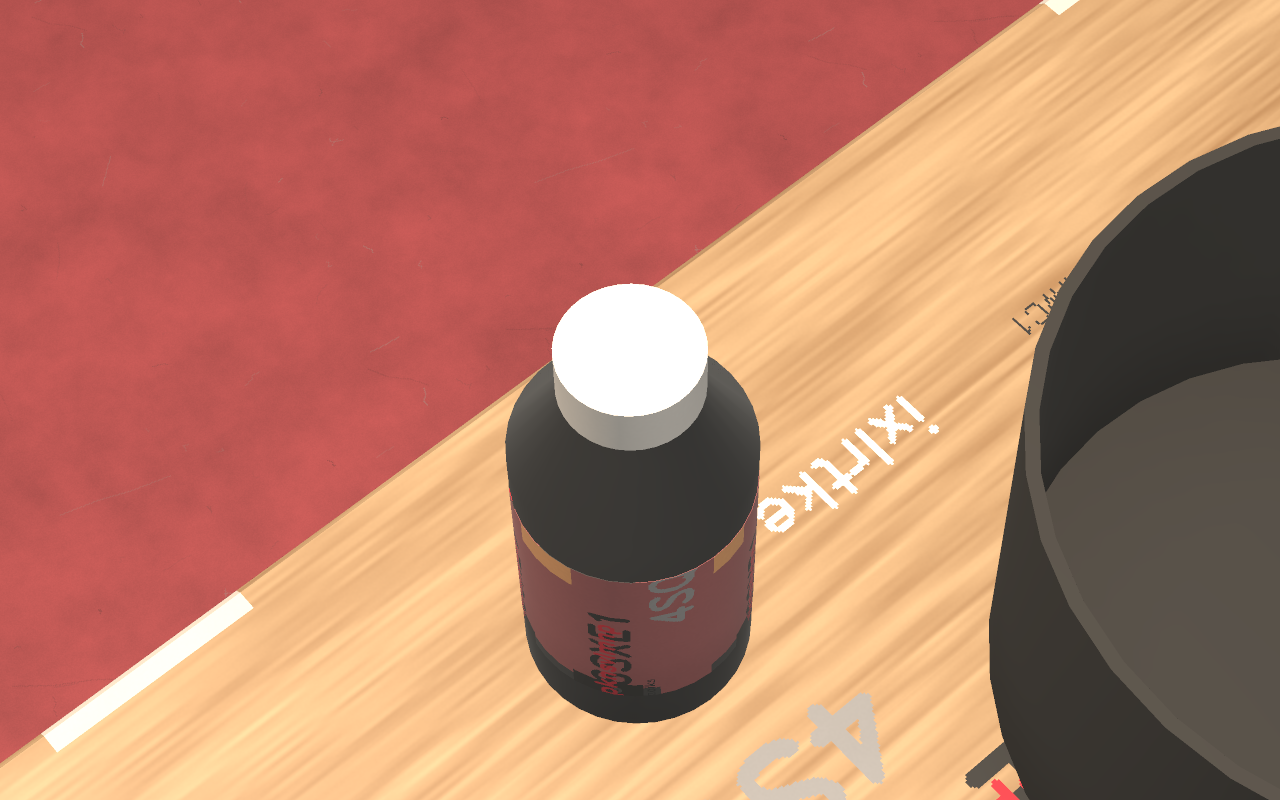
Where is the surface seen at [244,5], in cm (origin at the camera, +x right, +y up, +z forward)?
(-25.0, 24.9, 166.6)

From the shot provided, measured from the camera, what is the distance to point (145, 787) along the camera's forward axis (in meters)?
0.59

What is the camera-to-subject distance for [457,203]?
1586 millimetres

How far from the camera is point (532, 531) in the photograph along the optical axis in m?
0.54

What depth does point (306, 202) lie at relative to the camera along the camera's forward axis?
1.59 metres

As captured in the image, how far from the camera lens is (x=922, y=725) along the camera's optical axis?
23.33 inches

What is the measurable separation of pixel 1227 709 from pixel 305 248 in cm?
104.8

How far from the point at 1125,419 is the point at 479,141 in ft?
3.34

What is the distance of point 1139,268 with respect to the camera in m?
0.57

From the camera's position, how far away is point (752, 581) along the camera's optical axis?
57.8 centimetres

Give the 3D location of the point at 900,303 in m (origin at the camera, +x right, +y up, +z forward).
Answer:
(0.064, 0.024, 0.650)

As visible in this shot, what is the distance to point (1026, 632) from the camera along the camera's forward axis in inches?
21.30

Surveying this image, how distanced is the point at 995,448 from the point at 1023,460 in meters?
0.11

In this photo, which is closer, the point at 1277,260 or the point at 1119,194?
the point at 1277,260

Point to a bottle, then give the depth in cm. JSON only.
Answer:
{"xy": [634, 509], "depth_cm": 51.8}

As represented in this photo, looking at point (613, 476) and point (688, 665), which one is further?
point (688, 665)

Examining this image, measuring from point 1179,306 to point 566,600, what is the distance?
0.16 meters
